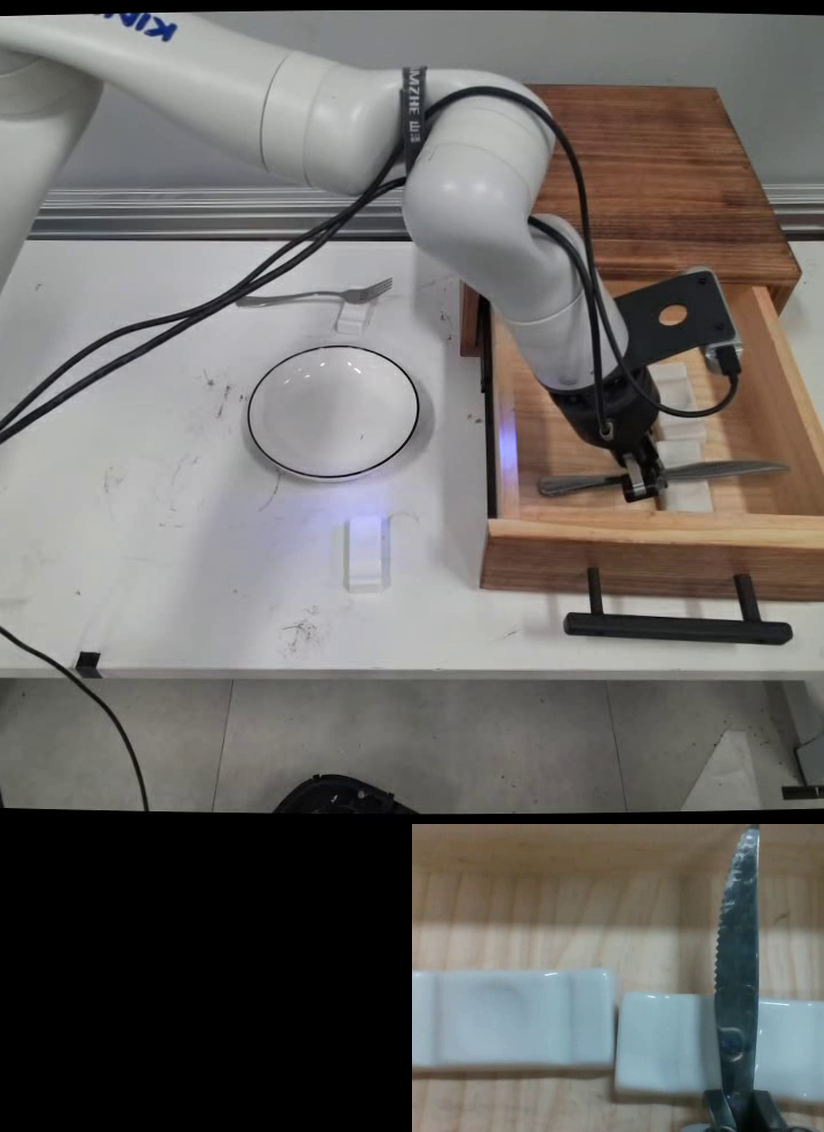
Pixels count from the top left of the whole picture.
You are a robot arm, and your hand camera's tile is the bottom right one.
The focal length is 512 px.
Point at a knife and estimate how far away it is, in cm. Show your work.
Position in the image: (737, 985)
Edges: (716, 960), (758, 961)
Apparent size = √((758 - 716)² + (961 - 960)²) = 42 px
True size ≈ 1.5 cm
Distance from the camera = focal length × true size / apparent size = 512 × 1.5 / 42 = 18.3 cm
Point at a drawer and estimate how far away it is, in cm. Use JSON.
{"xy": [635, 899], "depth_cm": 26.7}
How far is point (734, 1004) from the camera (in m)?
0.184
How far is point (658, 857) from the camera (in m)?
0.253
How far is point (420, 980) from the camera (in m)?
0.236
